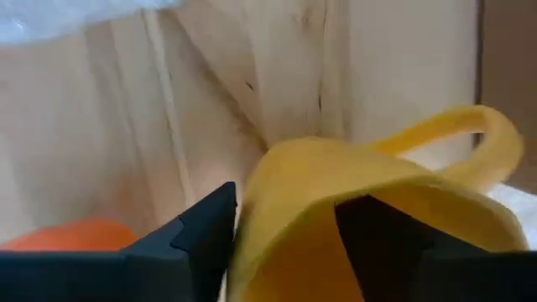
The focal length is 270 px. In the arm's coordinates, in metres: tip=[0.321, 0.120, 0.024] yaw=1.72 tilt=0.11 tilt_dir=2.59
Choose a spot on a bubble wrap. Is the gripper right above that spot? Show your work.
Bubble wrap: pixel (36, 20)
Spot straight below the gripper: (280, 162)
Gap right in the picture ≈ -0.110 m
Gap up in the picture ≈ 0.070 m
Picture right, in the arm's axes = (cos(yaw), sin(yaw)) = (cos(1.72), sin(1.72)) = (-0.149, 0.989)
Picture up, in the arm's axes = (-sin(yaw), cos(yaw)) = (-0.989, -0.149)
Move = gap right × picture right + gap up × picture up = -0.110 × (-0.149, 0.989) + 0.070 × (-0.989, -0.149) = (-0.053, -0.119) m
New position = tip + move = (0.321, 0.120) + (-0.053, -0.119) = (0.268, 0.001) m
Distance to move = √((-0.053)² + (-0.119)²) = 0.130 m
Lined up (within 0.02 m)? 0.130 ≥ 0.02, so no
